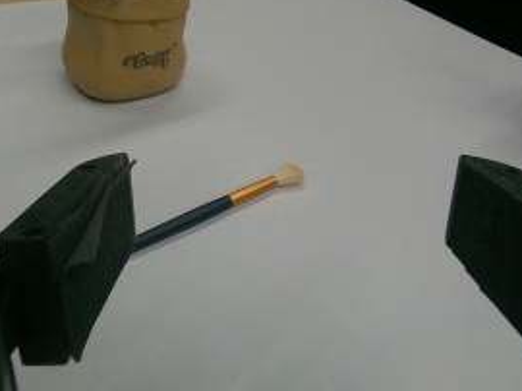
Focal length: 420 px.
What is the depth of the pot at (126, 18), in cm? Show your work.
Actual size ≈ 7.4 cm
Edges: (69, 13), (187, 16)
Size in pixels = sqrt((187 - 69)^2 + (16 - 13)^2) = 118 px
Distance = focal length * actual size / size in pixels = 420 * 7.4 / 118 = 26.3 cm
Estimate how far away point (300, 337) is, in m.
0.186
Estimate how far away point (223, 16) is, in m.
0.441
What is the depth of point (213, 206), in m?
0.228
